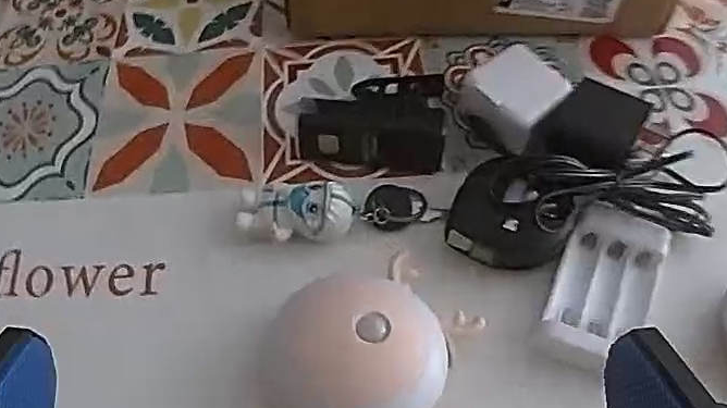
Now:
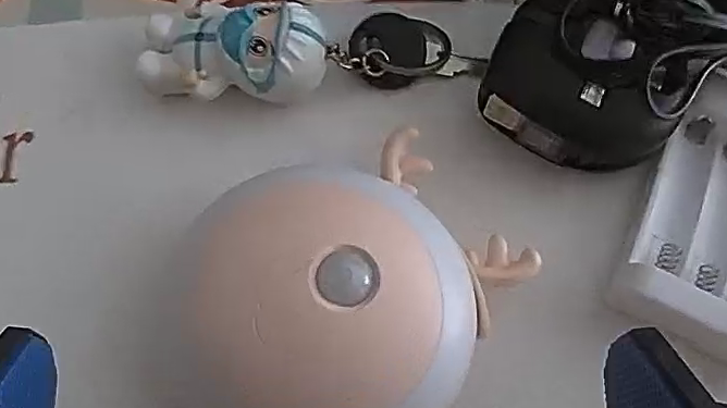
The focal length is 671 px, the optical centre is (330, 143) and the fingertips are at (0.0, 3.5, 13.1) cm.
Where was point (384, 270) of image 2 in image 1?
[393, 324]
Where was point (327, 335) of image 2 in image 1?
[361, 358]
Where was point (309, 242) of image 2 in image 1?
[349, 310]
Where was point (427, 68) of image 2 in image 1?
[413, 217]
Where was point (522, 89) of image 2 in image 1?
[470, 225]
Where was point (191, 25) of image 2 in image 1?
[268, 196]
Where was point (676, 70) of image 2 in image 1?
[565, 204]
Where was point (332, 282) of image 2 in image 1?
[364, 329]
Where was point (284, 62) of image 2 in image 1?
[329, 217]
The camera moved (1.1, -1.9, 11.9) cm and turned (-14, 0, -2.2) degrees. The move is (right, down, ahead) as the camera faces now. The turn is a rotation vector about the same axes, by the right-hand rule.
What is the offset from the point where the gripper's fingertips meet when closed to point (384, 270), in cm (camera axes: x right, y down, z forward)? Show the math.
Same point in image 1: (393, 324)
Lens distortion: small
Corrected for the turn = (393, 324) rotated by (14, 0, 2.2) degrees = (387, 158)
Parallax in y = 158 - 270 = -112 px
Pixels from centre = 158 - 143 = 15 px
Depth = (focal length * move down - pixels from centre * move ahead) / parallax = (671 * (-1.9) - 15 * 11.9) / (-112) = (-1274.9 - 178.5) / (-112) = -1453.4 / (-112) = 13.0 cm
Right of the camera = (x - centre x) * depth / focal length = (384 - 330) * 13.0 / 671 = 1.0 cm
Down from the camera = (y - centre y) * depth / focal length = (270 - 143) * 13.0 / 671 = 2.5 cm
From the fingertips = (right, down, depth) - fingertips = (1.0, 2.5, 13.0) - (0.0, 3.5, 13.1) = (1.0, -1.0, -0.1) cm
Between the fingers? maybe
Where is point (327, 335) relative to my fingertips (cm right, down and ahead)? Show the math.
Same point in image 1: (361, 358)
Lens distortion: small
Corrected for the turn = (361, 358) rotated by (14, 0, 2.2) degrees = (355, 188)
Parallax in y = 188 - 335 = -147 px
Pixels from centre = 188 - 143 = 45 px
Depth = (focal length * move down - pixels from centre * move ahead) / parallax = (671 * (-1.9) - 45 * 11.9) / (-147) = (-1274.9 - 535.5) / (-147) = -1810.4 / (-147) = 12.3 cm
Right of the camera = (x - centre x) * depth / focal length = (327 - 330) * 12.3 / 671 = -0.1 cm
Down from the camera = (y - centre y) * depth / focal length = (335 - 143) * 12.3 / 671 = 3.5 cm
From the fingertips = (right, down, depth) - fingertips = (-0.1, 3.5, 12.3) - (0.0, 3.5, 13.1) = (-0.1, 0.0, -0.8) cm
Between the fingers? yes
